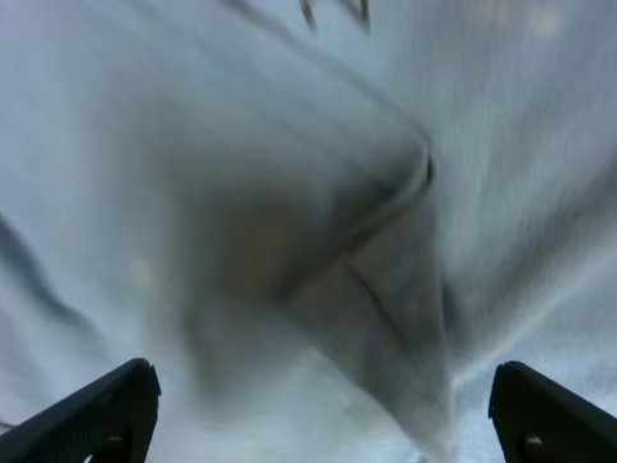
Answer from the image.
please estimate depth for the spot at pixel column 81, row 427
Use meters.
0.068 metres

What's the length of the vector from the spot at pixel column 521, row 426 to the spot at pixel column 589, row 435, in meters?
0.021 metres

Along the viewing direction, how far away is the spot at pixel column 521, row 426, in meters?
0.080 metres

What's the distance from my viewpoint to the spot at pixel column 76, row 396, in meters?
0.074 metres

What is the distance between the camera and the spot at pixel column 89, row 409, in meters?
0.071 metres

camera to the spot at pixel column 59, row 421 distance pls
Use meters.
0.065 metres

